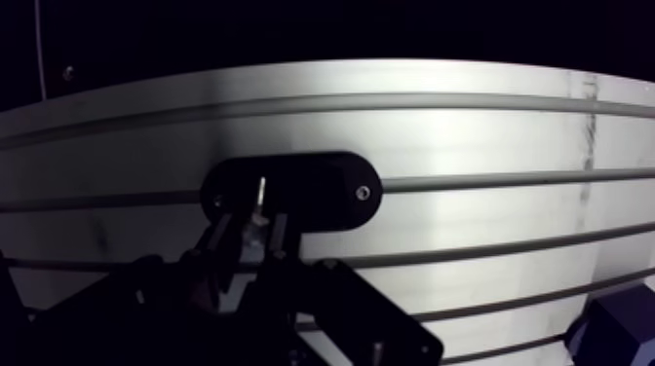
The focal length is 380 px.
The camera is separated from the spot at (174, 168) by 21 cm.
The distance from the camera to the block @ (613, 335) is 22 cm.
The camera depth at the spot at (537, 85) is 20 cm.
Looking through the camera, the spot at (261, 130) is about 21 cm away.
